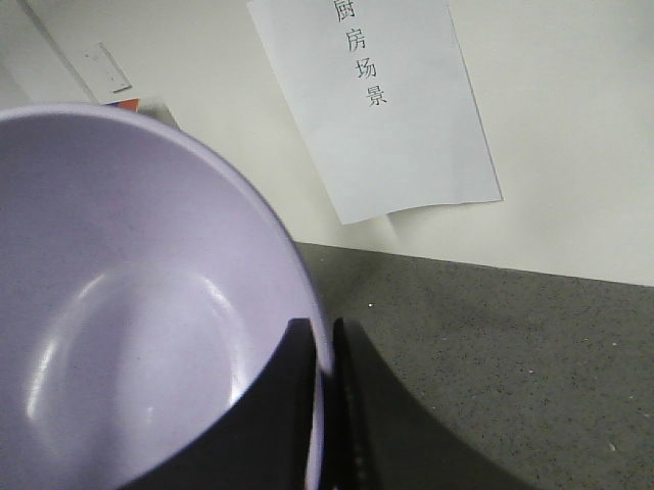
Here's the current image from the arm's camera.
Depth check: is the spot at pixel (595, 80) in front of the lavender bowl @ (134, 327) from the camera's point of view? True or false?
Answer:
False.
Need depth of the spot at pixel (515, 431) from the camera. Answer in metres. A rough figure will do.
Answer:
About 0.48 m.
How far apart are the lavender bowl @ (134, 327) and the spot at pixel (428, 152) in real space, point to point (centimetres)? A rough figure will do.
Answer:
About 48 cm.
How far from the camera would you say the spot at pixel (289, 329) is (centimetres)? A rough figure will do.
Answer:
About 11 cm.
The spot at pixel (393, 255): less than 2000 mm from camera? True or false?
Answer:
True.
